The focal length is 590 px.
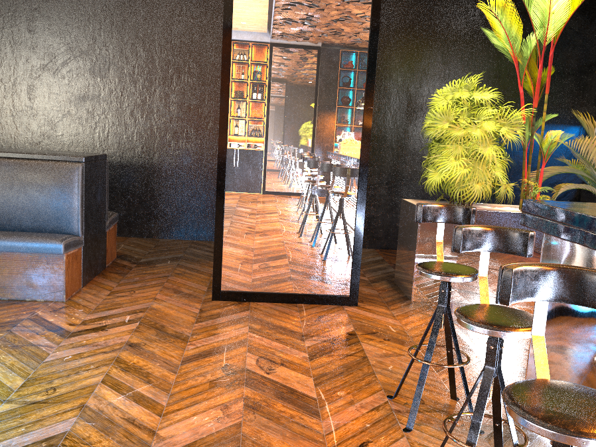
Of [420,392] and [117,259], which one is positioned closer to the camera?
[420,392]

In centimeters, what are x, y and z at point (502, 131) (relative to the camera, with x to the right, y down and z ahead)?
(175, -79, 501)

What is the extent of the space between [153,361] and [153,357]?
77 millimetres

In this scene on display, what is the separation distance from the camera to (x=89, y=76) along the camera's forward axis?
24.0 feet

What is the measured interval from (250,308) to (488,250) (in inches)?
110

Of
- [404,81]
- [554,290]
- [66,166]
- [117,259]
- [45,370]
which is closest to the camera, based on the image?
[554,290]

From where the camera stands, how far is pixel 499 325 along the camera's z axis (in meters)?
2.07

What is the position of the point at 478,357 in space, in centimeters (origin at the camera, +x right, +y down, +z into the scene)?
(125, 92, 402)

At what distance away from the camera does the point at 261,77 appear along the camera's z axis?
4784 millimetres

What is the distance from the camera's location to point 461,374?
117 inches

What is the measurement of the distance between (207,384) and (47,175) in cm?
257

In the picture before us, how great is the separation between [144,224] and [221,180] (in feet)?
10.2

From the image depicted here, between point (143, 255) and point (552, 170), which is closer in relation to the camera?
point (552, 170)

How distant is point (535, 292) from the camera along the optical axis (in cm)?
163

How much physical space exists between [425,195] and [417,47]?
1.91m

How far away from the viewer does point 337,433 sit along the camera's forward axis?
287cm

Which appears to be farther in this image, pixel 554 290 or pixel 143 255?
pixel 143 255

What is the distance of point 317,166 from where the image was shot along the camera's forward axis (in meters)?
4.92

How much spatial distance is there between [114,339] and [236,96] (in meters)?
2.12

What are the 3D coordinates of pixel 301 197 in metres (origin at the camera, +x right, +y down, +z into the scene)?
(0.03, -0.21, 4.95)

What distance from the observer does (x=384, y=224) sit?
7.83m

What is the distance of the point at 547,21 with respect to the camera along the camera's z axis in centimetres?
503

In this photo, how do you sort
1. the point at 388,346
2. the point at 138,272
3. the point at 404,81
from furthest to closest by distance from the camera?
1. the point at 404,81
2. the point at 138,272
3. the point at 388,346
